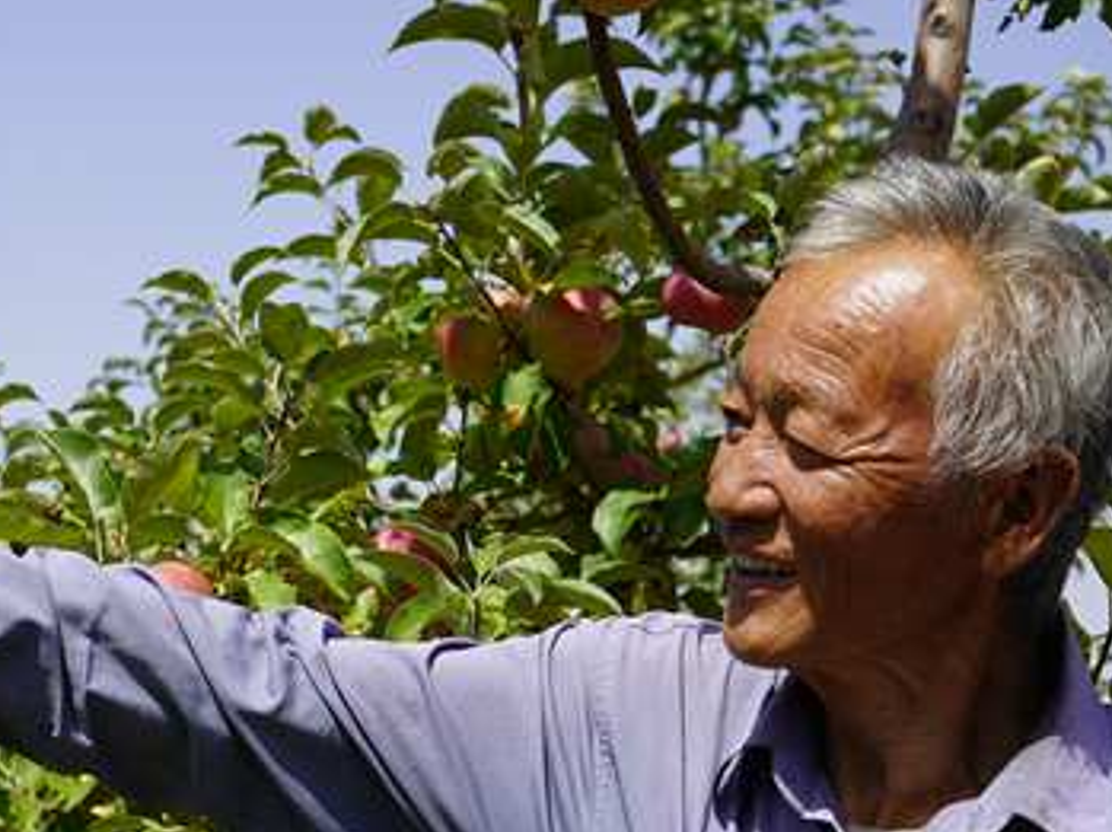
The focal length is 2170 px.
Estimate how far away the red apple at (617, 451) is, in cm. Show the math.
Edge pixels: (571, 433), (661, 482)
Real span ~ 10.9 cm
Span in the image = sqrt((661 - 571)**2 + (482 - 433)**2) = 102 px
Distance from the camera = focal length * real span / span in the image = 2170 * 10.9 / 102 = 231.9 cm
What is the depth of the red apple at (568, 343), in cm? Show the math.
Edge pixels: (574, 288), (574, 387)
Real span ~ 9.9 cm
Span in the image = 387 - 288 = 99 px
Distance from the camera = focal length * real span / span in the image = 2170 * 9.9 / 99 = 217.0 cm
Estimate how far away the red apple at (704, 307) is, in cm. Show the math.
Edge pixels: (662, 285), (742, 323)
Real span ~ 8.8 cm
Span in the image = sqrt((742 - 662)**2 + (323 - 285)**2) = 89 px
Distance from the camera = focal length * real span / span in the image = 2170 * 8.8 / 89 = 214.6 cm
